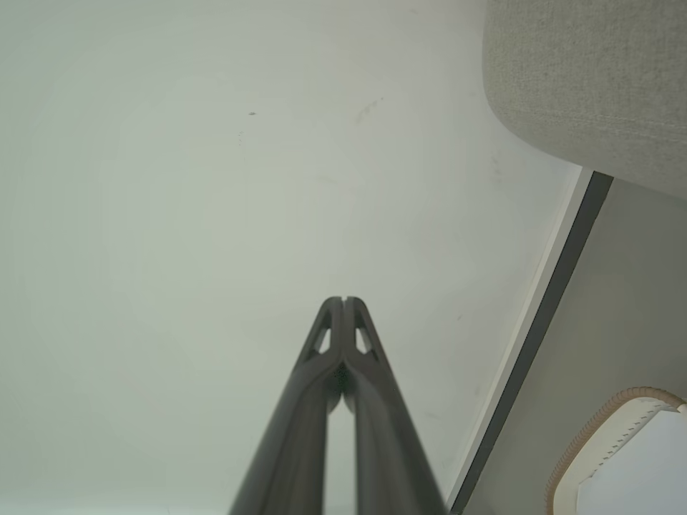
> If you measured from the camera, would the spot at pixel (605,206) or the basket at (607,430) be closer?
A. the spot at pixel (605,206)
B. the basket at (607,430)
B
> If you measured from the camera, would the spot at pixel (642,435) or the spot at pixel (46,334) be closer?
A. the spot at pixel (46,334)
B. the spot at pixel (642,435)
B
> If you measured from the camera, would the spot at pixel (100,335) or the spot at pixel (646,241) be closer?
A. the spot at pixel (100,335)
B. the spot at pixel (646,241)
B
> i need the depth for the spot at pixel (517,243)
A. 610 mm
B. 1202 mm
A
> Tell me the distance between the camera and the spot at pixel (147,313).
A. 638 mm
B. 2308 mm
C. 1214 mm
A
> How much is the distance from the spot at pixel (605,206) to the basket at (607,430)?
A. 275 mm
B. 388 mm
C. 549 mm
B
